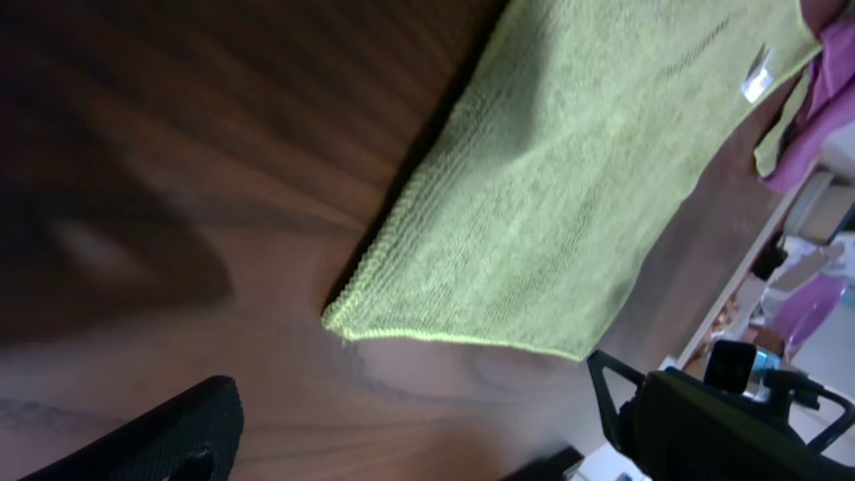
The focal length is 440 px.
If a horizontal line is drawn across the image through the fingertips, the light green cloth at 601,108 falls above it.
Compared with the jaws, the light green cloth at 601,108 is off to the right.
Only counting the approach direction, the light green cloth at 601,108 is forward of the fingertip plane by 12.3 centimetres.
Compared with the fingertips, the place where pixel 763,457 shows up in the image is lower.
